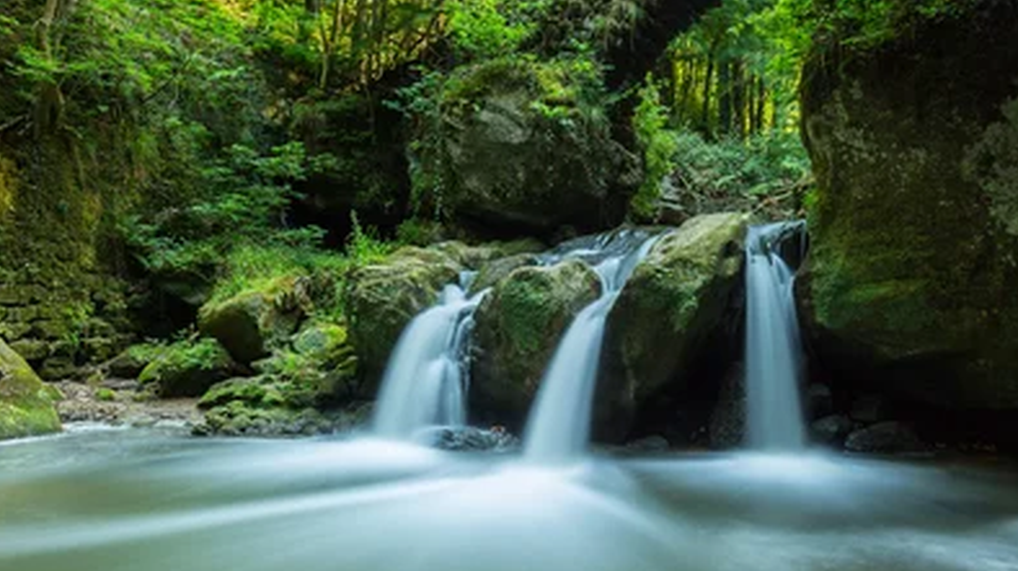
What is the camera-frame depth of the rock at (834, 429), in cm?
652.3
